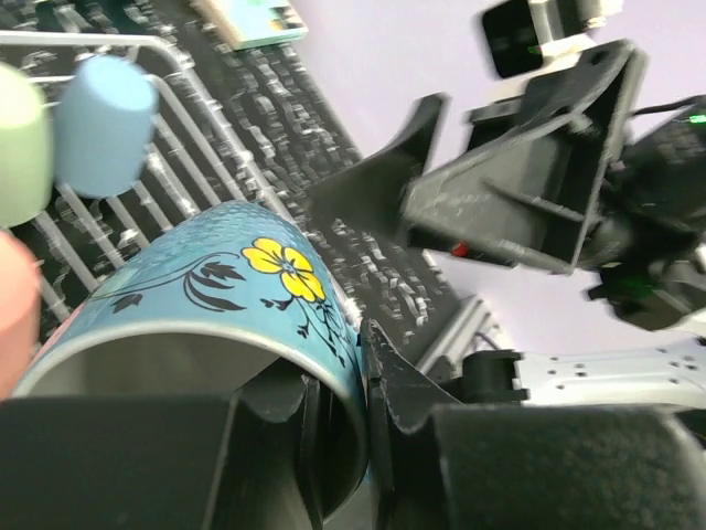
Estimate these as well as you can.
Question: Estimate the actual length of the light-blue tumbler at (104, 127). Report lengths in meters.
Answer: 0.12m

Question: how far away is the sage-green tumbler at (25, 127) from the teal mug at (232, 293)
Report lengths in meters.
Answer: 0.27m

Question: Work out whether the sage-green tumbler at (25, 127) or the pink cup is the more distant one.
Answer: The sage-green tumbler

